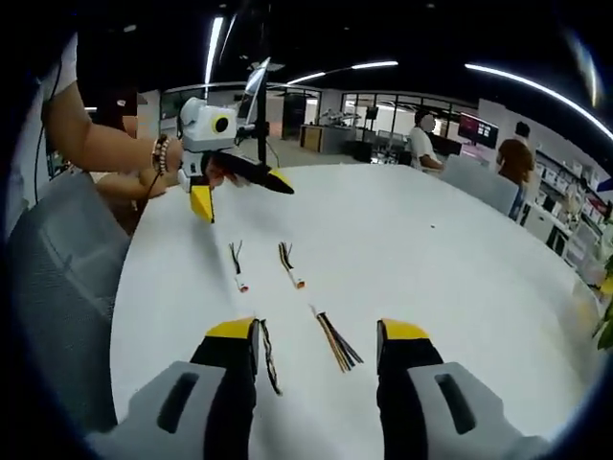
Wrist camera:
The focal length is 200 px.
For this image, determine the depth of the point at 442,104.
393.6 cm.
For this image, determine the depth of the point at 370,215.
41.9 cm.
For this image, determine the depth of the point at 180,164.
24.7 cm.
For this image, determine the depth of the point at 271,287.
22.9 cm.
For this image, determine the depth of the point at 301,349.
16.6 cm.
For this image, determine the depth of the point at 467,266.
28.5 cm.
